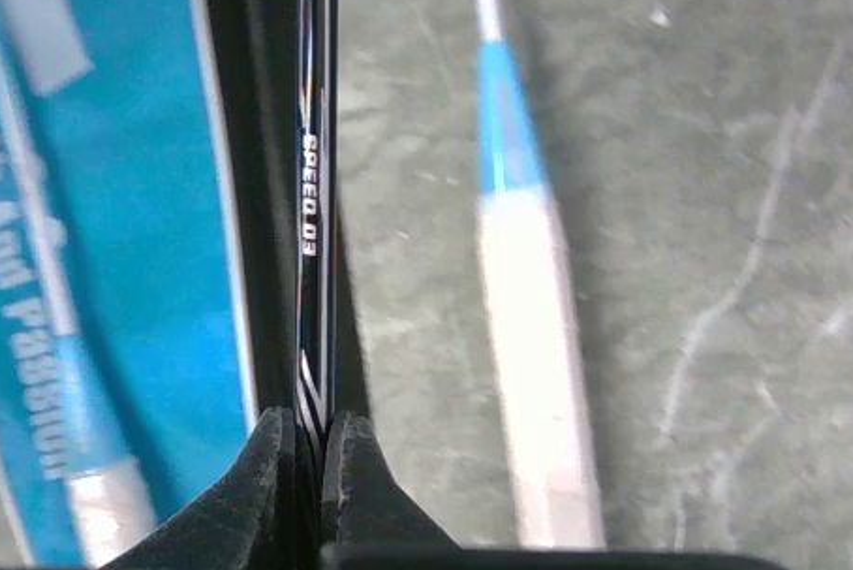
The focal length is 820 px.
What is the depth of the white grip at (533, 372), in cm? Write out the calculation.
Actual span ≈ 2.6 cm
Opposite edges: (496, 377), (579, 366)
Span in pixels = √((579 - 496)² + (377 - 366)²) = 84 px
Distance = focal length · actual span / span in pixels = 820 · 2.6 / 84 = 25.4 cm
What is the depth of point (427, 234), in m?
0.274
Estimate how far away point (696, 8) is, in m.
0.245
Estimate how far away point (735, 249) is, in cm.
25.2
